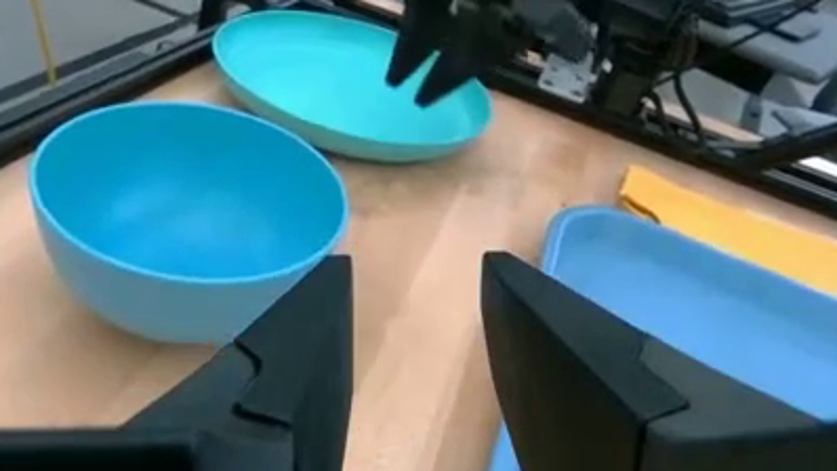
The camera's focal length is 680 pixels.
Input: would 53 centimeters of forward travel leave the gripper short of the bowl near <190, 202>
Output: No
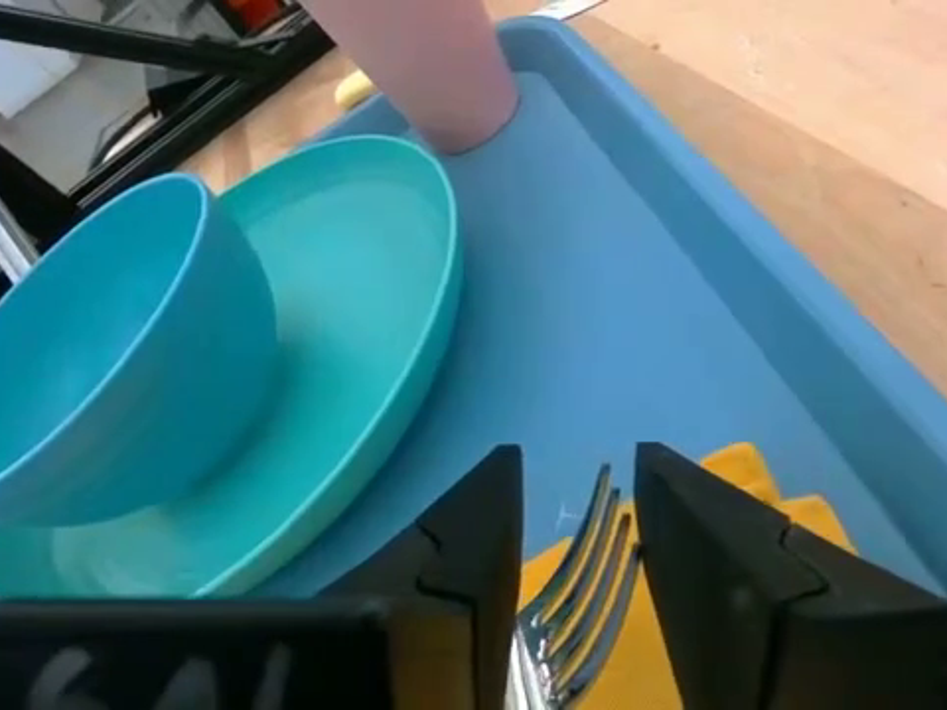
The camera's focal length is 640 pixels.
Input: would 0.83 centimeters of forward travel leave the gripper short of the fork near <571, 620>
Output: Yes
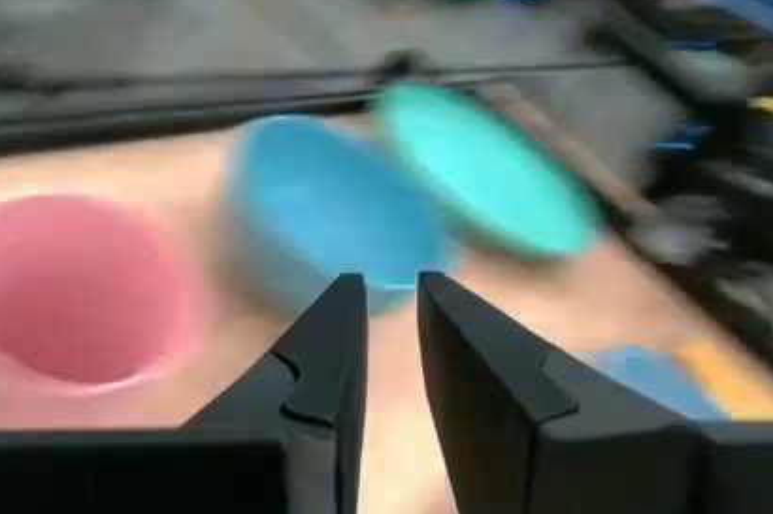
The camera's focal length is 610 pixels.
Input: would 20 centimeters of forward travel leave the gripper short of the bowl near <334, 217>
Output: Yes
